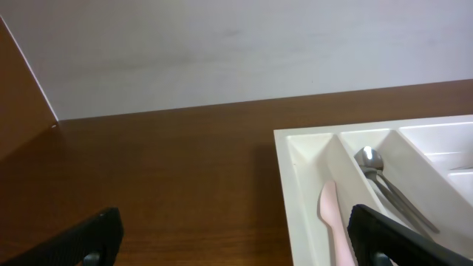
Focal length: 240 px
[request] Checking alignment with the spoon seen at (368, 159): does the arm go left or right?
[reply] right
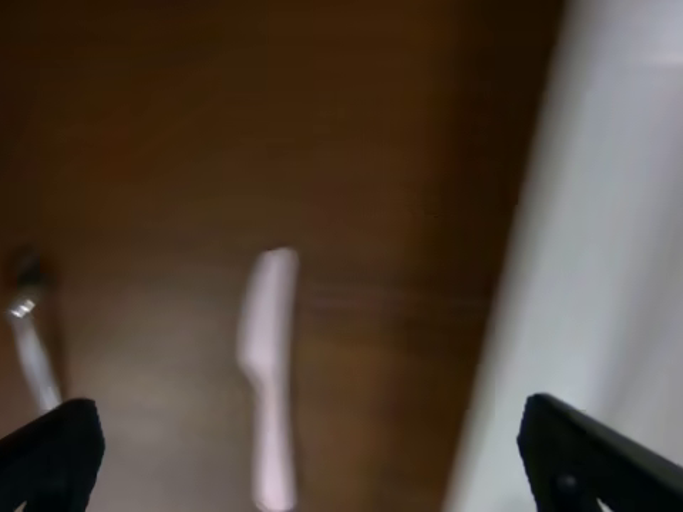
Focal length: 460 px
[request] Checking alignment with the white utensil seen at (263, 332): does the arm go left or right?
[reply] left
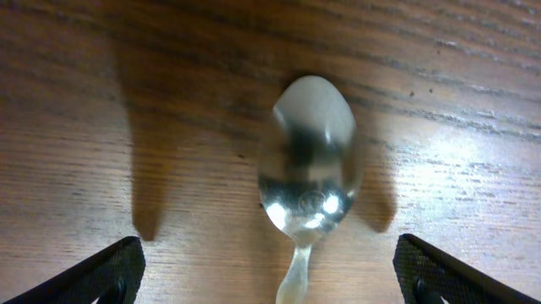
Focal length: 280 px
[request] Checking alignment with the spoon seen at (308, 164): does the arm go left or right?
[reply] right
